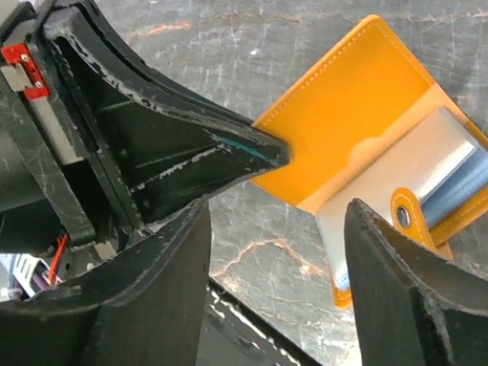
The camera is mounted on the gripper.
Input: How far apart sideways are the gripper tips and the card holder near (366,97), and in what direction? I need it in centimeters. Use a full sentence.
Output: The left-right offset of the card holder near (366,97) with respect to the end effector is 4.3 centimeters to the right.
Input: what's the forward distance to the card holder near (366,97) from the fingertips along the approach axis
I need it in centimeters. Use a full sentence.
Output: The along-axis distance from the fingertips to the card holder near (366,97) works out to 8.3 centimeters.
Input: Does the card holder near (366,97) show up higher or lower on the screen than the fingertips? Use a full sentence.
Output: In the picture, the card holder near (366,97) appears higher than the fingertips.
